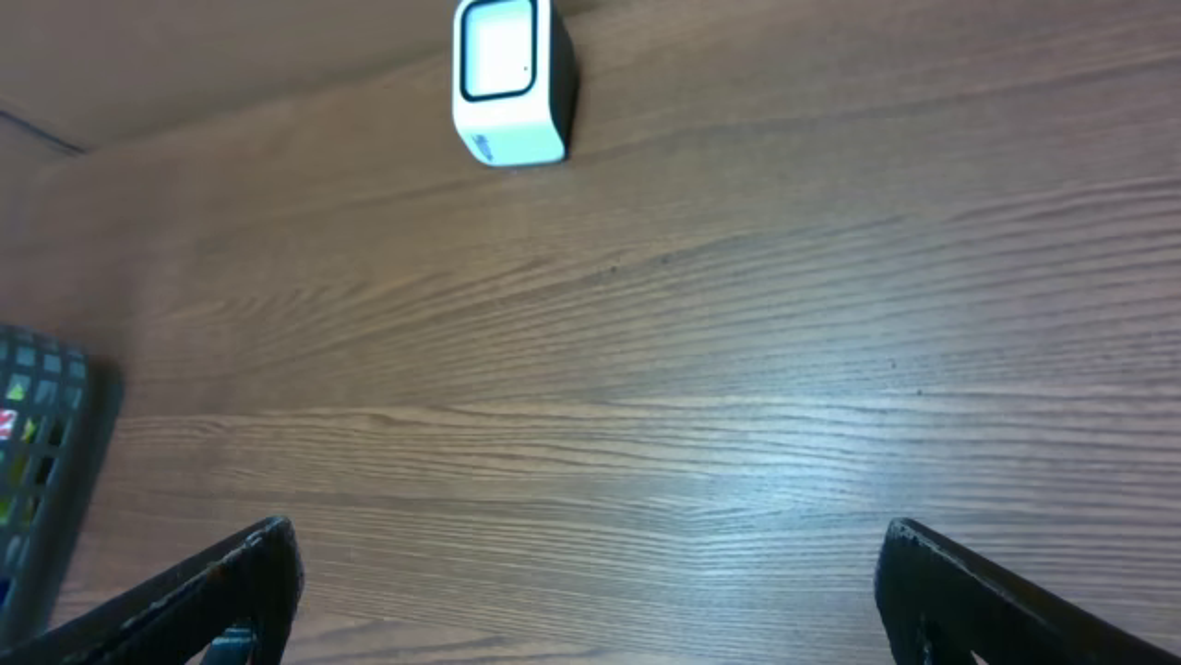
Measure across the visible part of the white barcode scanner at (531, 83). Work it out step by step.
Actual size ~ 10.3 cm
Endpoints: (454, 83), (576, 83)
Size in the image = 576 - 454 = 122 px
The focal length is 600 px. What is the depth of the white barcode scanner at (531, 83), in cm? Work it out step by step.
Distance from the camera = focal length * actual size / size in the image = 600 * 10.3 / 122 = 50.7 cm
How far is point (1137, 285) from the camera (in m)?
0.34
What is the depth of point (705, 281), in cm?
43.8
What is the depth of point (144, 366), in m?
0.64
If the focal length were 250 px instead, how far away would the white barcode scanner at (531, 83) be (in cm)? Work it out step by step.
Distance from the camera = focal length * actual size / size in the image = 250 * 10.3 / 122 = 21.1 cm
